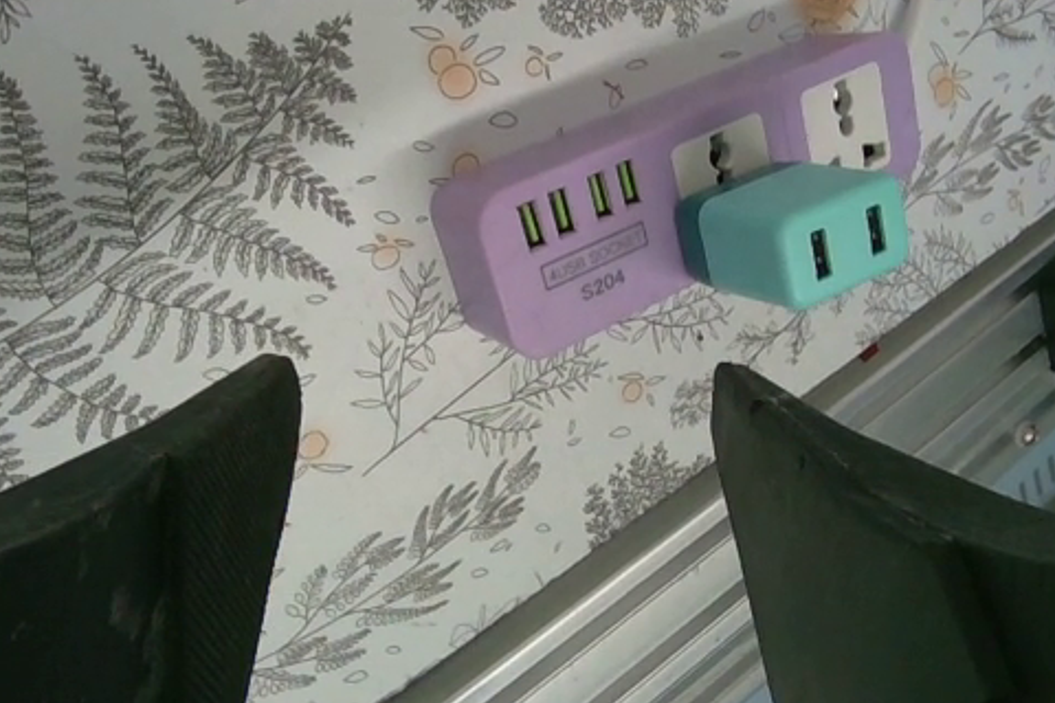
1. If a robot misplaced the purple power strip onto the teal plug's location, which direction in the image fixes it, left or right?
left
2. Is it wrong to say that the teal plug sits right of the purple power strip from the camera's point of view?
no
